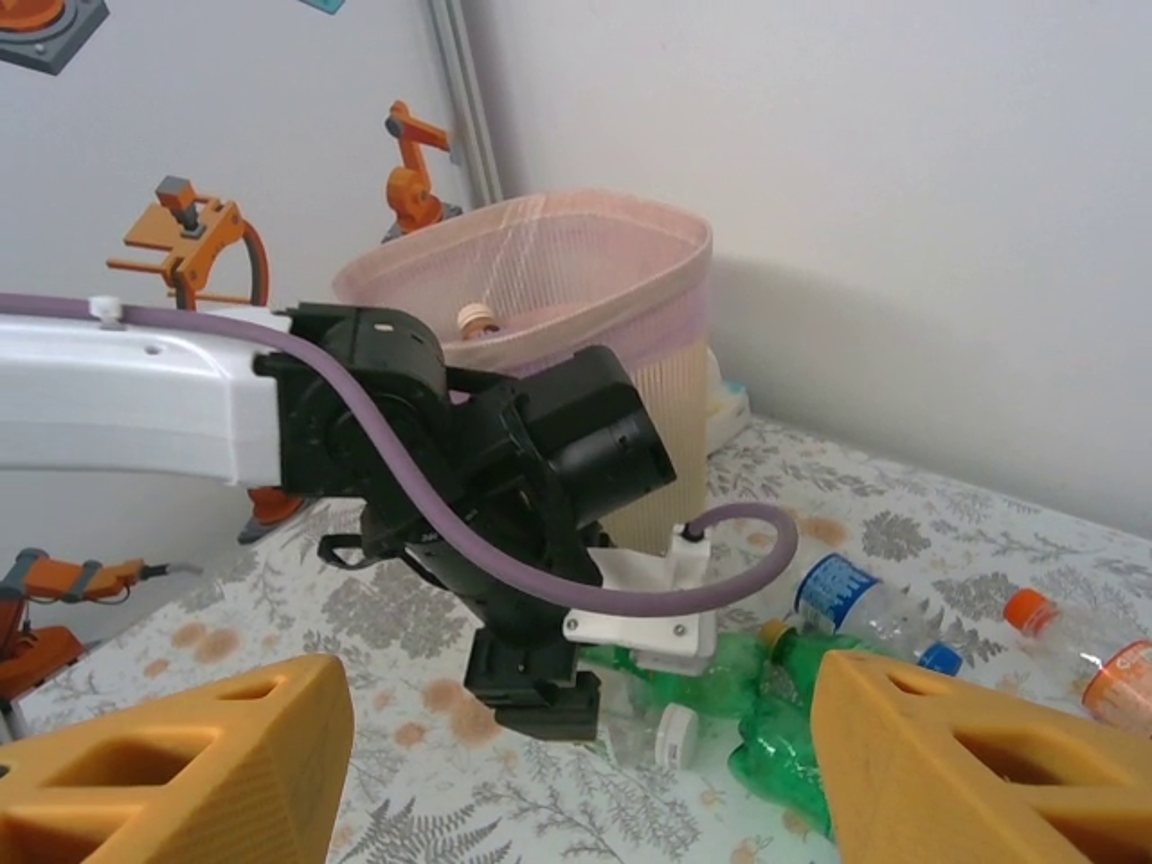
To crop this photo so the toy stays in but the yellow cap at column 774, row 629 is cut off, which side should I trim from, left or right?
right
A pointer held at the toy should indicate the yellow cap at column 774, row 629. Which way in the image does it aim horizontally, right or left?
right
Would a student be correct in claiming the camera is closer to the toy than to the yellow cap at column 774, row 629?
no
